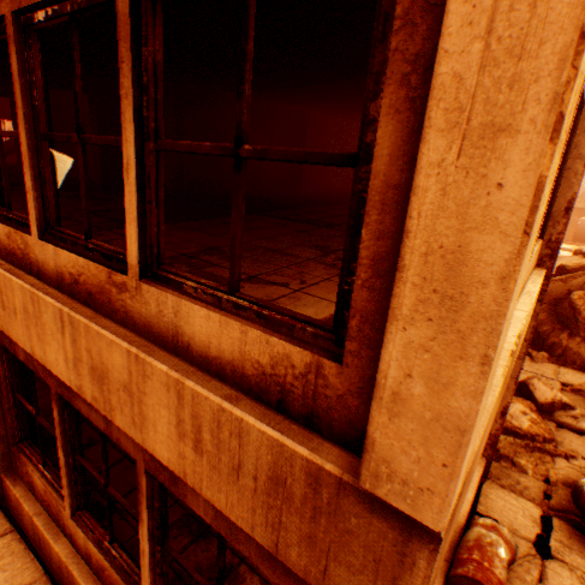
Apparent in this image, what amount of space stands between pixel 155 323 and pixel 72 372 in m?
1.10

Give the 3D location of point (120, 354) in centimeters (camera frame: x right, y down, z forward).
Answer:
(-108, 39, 234)

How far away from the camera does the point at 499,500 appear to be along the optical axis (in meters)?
5.99

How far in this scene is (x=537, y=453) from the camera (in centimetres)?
716

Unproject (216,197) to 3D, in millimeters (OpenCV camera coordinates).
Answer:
(-2079, -2576, 10205)

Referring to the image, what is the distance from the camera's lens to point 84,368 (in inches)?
106

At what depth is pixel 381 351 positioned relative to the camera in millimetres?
1339

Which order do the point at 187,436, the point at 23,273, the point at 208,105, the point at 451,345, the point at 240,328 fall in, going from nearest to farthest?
the point at 451,345, the point at 240,328, the point at 187,436, the point at 23,273, the point at 208,105

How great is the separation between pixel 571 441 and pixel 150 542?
7.81 meters

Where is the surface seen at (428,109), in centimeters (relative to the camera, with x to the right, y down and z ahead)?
(37, -51, 108)

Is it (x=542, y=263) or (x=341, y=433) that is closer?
(x=341, y=433)

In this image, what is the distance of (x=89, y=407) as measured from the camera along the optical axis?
3106 mm

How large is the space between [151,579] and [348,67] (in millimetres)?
7126

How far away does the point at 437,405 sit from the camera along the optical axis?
126cm

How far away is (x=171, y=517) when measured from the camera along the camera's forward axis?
15.1 feet

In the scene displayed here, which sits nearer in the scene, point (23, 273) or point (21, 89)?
point (21, 89)

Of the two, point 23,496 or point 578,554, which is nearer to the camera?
point 23,496

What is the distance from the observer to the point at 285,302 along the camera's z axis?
133 inches

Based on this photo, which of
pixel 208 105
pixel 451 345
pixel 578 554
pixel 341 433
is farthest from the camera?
pixel 208 105

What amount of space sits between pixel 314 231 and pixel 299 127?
701 centimetres

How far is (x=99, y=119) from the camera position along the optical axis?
9.37 meters

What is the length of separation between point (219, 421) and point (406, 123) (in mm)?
1541

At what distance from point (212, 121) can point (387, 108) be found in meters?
9.48
